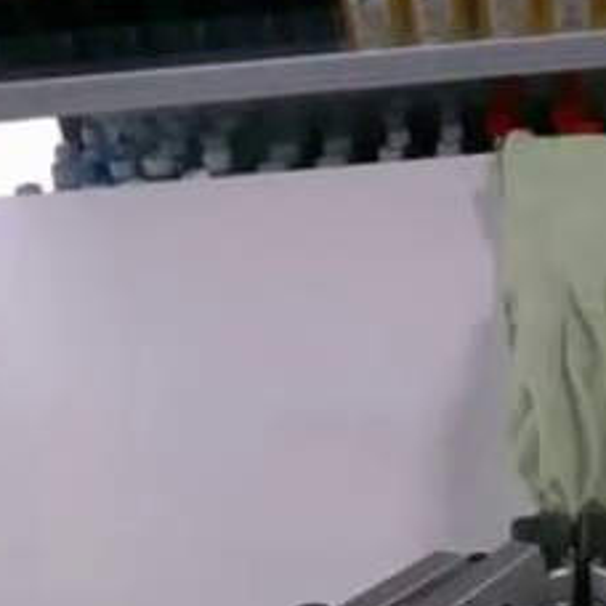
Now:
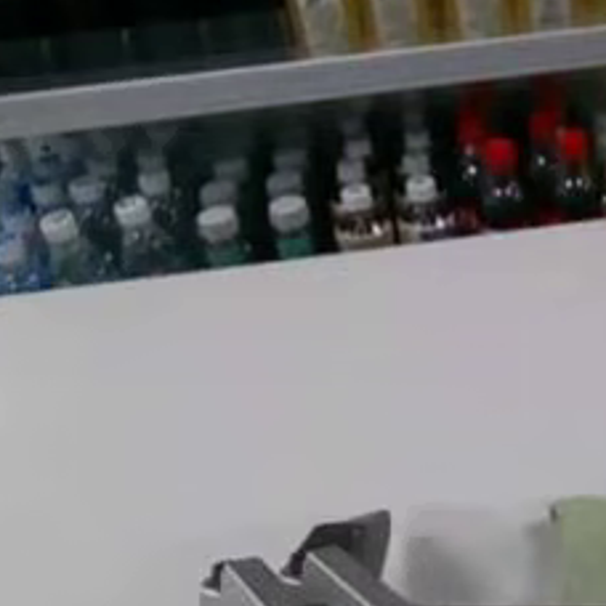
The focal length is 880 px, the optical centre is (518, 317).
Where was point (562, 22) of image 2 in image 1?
[581, 25]
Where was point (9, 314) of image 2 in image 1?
[113, 200]
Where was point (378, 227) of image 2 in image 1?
hidden
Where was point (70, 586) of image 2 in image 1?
[159, 345]
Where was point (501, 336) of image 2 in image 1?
[478, 217]
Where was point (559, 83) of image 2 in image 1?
[583, 86]
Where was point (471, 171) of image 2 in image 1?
hidden
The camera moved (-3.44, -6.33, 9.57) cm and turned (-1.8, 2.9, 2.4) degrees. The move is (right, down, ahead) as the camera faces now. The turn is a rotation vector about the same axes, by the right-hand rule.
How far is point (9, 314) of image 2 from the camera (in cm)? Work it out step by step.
In image 1: (113, 200)
Lens distortion: small
Corrected for the turn = (113, 200) rotated by (1.8, -2.9, -2.4) degrees = (50, 187)
Disparity in y = 187 - 314 = -127 px
Pixels from centre = 187 - 317 = -130 px
Depth = (focal length * move down - pixels from centre * move ahead) / disparity = (880 * (-6.33) - (-130) * 9.57) / (-127) = (-5570.4 - (-1244.1)) / (-127) = -4326.3 / (-127) = 34.1 cm
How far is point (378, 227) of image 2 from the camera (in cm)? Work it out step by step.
In image 1: hidden, so can't triangulate
Depth by eye ~ 90.9 cm
